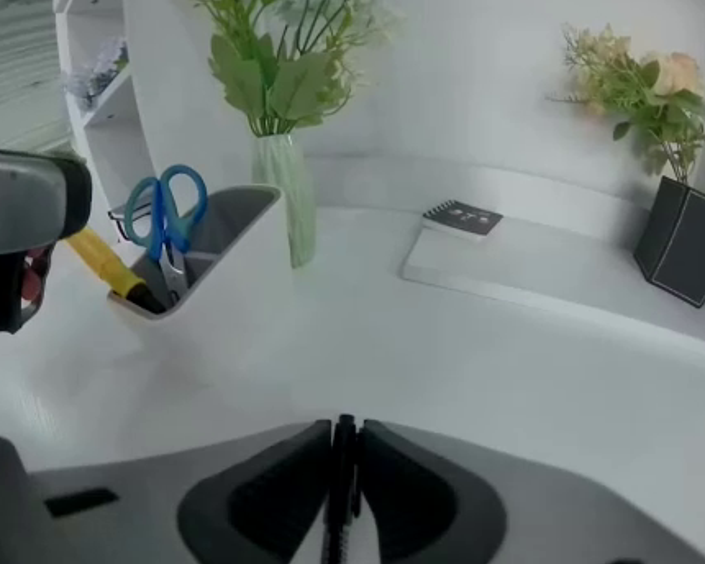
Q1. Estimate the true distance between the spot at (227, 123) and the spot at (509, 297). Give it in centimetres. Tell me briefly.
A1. Between the spot at (227, 123) and the spot at (509, 297), the distance is 42.9cm.

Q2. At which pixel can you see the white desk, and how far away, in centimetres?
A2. (523, 374), 13.7cm

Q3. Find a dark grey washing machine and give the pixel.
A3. There isn't a dark grey washing machine in this view.

